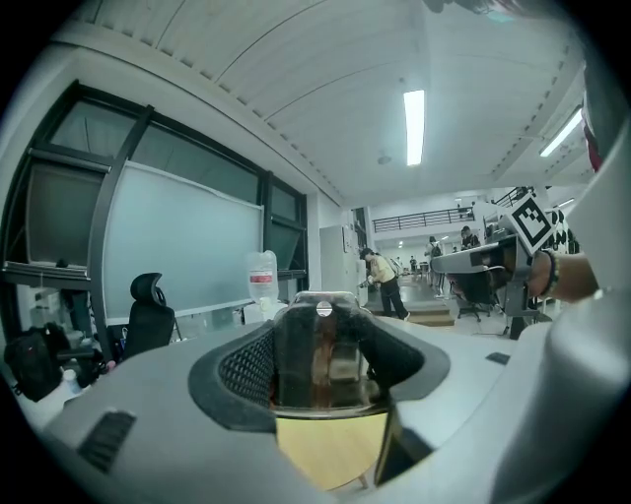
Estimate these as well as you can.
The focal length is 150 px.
**Question:** Which is nearer in depth, the surface at (253,317) or the surface at (271,117)? Reply in plain English.
**Answer:** Weighing the surface at (253,317) against the surface at (271,117) for camera distance, the nearer is the surface at (253,317).

**Question:** Which is nearer in depth, the surface at (245,294) or the surface at (324,183)? Reply in plain English.
**Answer:** Weighing the surface at (245,294) against the surface at (324,183) for camera distance, the nearer is the surface at (245,294).

**Question:** Which is nearer in depth, the surface at (249,130) or the surface at (319,211)? Reply in plain English.
**Answer:** Weighing the surface at (249,130) against the surface at (319,211) for camera distance, the nearer is the surface at (249,130).

**Question:** Determine whether the surface at (299,132) is located at a distance greater than 310 centimeters from the camera.
**Answer:** No

